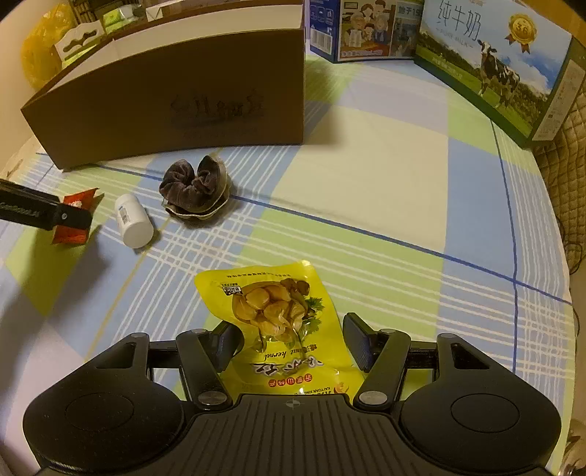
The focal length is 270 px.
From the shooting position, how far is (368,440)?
4.4 cm

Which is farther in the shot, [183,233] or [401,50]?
[401,50]

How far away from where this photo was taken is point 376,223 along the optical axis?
0.203 meters

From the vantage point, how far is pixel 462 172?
0.233 metres

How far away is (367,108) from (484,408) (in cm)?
32.4

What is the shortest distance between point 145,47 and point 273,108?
0.344 metres

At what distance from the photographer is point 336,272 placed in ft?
0.605

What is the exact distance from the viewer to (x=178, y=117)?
0.219 m

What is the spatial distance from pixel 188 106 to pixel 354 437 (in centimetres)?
25.8

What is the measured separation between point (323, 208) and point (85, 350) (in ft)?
0.714

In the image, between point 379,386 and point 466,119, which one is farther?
point 466,119

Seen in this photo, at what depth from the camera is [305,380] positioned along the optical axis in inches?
4.86

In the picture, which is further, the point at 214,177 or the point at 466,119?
the point at 466,119

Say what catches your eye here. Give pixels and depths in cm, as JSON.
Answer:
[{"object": "checked counter", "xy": [366, 183], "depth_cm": 22.5}, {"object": "yellow foil chestnut pouch", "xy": [273, 315], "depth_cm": 12.9}]

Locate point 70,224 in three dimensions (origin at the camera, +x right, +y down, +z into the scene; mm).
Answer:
(-192, -25, 178)

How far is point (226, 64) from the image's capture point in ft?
0.576

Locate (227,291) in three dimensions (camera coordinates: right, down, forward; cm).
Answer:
(-3.1, 1.9, 12.9)

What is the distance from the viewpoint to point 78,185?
24.8cm
